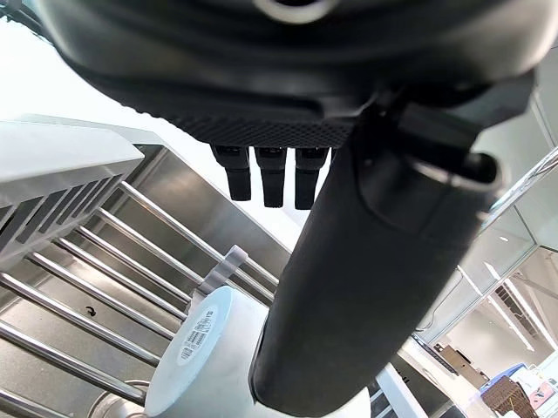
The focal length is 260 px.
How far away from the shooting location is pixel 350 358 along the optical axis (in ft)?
0.22

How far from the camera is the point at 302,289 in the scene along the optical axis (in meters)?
0.07

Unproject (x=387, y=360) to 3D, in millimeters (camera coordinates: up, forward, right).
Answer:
(-37, 69, 26)

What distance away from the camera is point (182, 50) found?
42 mm

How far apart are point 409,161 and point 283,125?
0.120ft

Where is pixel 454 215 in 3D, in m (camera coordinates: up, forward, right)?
(0.001, 0.049, 0.031)

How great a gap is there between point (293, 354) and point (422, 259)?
44 millimetres

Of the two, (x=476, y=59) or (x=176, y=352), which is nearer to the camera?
(x=476, y=59)

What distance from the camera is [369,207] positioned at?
5.1 cm

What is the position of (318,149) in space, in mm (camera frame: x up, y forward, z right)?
(32, 117, 13)

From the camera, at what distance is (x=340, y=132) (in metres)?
0.07

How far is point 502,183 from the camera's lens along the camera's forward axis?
0.05 meters

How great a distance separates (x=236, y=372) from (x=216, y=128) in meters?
0.12

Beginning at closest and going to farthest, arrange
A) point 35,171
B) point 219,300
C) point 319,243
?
point 319,243 < point 35,171 < point 219,300

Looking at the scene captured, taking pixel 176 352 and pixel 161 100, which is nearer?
pixel 161 100

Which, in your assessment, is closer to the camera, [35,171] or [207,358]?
[35,171]

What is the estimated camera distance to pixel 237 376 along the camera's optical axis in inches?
5.19

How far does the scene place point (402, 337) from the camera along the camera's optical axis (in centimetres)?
6.4

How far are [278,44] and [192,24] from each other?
0.043 ft

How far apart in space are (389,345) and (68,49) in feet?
0.29

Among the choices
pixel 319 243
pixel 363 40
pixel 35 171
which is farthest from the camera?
pixel 35 171

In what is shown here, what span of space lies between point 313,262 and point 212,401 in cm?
10.8

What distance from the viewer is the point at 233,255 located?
29.1 centimetres
